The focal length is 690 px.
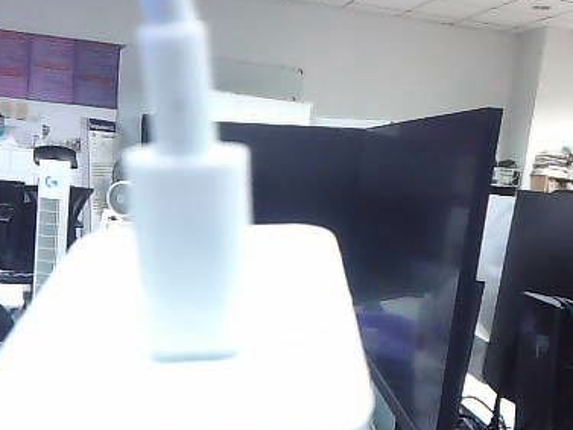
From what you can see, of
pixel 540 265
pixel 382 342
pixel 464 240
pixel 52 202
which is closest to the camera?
pixel 464 240

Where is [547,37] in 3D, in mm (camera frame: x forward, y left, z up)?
(6799, -2534, 1719)

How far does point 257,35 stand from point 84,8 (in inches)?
62.61

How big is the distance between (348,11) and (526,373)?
6376 mm

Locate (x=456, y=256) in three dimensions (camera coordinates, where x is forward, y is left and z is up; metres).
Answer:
(0.624, -0.154, -0.037)

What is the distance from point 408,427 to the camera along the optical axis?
27.76 inches

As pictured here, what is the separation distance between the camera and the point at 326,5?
22.459 ft

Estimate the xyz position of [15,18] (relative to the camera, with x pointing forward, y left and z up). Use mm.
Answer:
(6054, 2321, 1678)

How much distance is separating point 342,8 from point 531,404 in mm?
6391

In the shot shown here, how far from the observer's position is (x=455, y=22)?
22.563ft

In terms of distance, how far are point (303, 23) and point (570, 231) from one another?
616.3 centimetres

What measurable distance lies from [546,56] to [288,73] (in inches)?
98.94

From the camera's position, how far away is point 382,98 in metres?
6.932

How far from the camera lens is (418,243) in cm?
75.5

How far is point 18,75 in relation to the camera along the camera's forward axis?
6049mm

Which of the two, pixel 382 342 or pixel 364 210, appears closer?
pixel 382 342

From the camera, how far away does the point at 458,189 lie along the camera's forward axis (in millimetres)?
649

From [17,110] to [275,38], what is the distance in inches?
96.77

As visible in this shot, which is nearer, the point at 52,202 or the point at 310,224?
the point at 310,224

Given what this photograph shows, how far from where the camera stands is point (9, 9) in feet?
19.831

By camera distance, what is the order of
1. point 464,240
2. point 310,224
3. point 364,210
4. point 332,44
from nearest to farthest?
1. point 464,240
2. point 364,210
3. point 310,224
4. point 332,44

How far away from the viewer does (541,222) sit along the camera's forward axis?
100.0cm

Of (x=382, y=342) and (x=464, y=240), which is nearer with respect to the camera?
(x=464, y=240)
